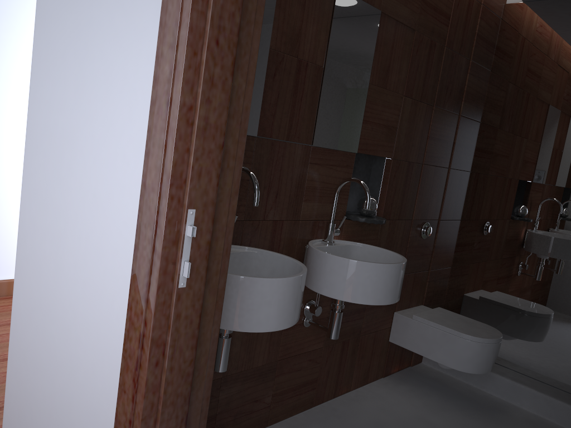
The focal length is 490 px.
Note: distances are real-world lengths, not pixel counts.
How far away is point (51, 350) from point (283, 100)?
117cm

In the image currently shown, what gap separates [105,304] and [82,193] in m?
0.26

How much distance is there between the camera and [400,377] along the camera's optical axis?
297cm

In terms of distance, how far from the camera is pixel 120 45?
101cm

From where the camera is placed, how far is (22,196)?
55.0 inches

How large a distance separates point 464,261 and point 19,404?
8.67 ft

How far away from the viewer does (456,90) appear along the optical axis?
2.84m

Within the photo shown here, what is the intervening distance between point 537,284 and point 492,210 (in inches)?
20.1

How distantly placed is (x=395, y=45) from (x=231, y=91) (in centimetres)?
169

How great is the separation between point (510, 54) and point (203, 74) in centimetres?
279

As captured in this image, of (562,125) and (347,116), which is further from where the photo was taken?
(562,125)

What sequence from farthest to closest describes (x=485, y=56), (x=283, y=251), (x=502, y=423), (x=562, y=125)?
(x=485, y=56) > (x=562, y=125) > (x=502, y=423) > (x=283, y=251)

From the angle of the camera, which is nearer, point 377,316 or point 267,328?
point 267,328

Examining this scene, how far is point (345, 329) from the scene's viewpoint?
2521 millimetres

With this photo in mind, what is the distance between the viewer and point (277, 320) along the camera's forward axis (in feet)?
4.88

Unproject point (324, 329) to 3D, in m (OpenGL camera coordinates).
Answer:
(0.17, -0.51, -2.19)

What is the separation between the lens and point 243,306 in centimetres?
143

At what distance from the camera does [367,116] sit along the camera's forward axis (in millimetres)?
2294

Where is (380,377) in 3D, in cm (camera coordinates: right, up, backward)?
(55, -96, -289)

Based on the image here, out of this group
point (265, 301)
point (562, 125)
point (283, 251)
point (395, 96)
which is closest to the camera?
point (265, 301)

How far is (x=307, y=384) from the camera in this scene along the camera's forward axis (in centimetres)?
238

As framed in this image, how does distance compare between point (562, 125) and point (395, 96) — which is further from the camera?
point (562, 125)

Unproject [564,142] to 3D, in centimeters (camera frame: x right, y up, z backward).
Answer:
(159, 40, -281)
